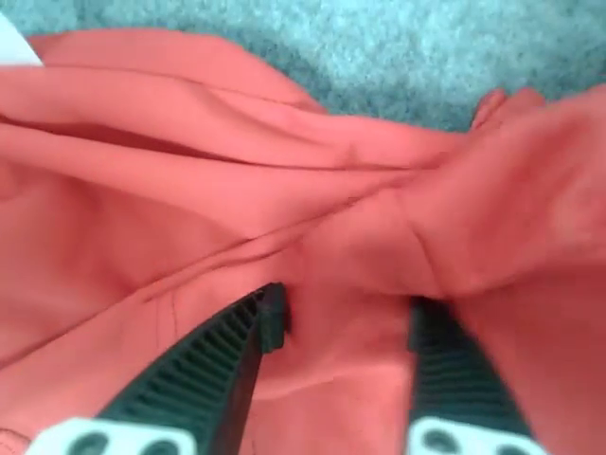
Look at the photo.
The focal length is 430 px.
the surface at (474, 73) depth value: 12.9cm
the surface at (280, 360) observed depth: 13.2cm
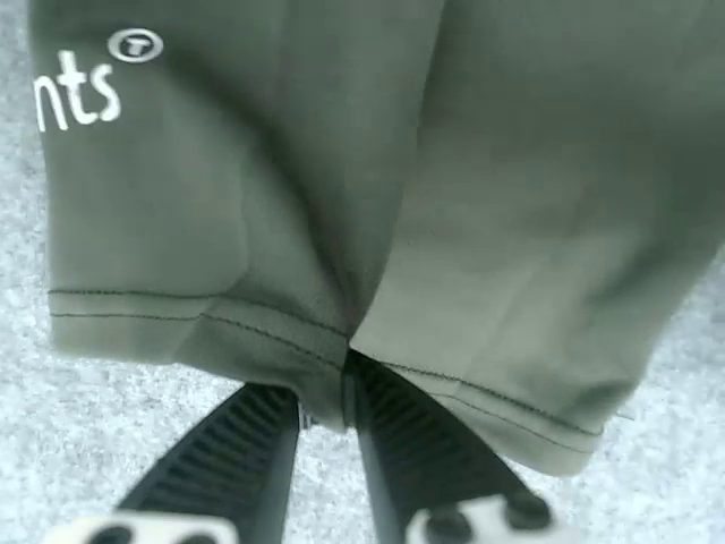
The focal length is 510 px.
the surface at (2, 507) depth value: 20.9cm
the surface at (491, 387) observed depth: 16.4cm
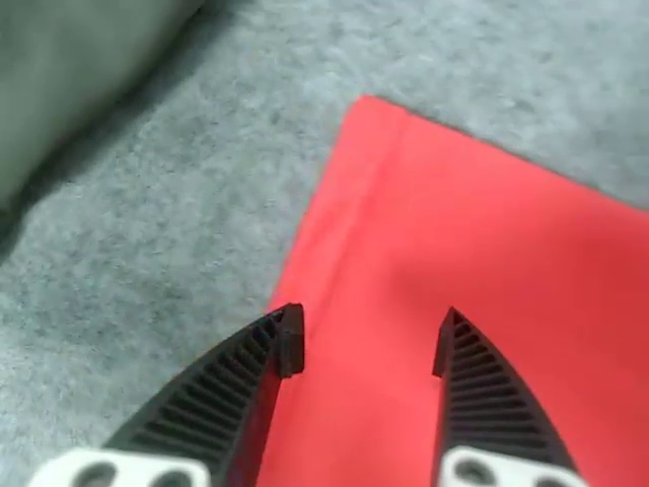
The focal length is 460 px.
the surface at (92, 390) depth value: 18.6cm
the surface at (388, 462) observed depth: 17.2cm
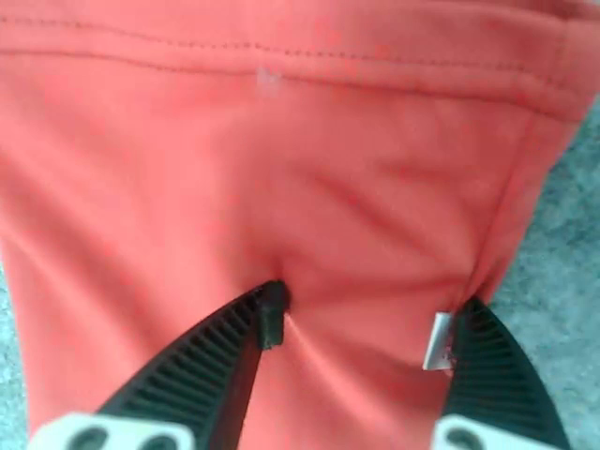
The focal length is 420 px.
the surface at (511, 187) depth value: 10.2cm
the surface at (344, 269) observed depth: 11.5cm
